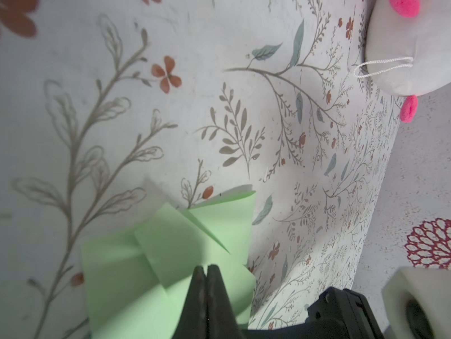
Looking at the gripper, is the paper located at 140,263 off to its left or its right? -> Left.
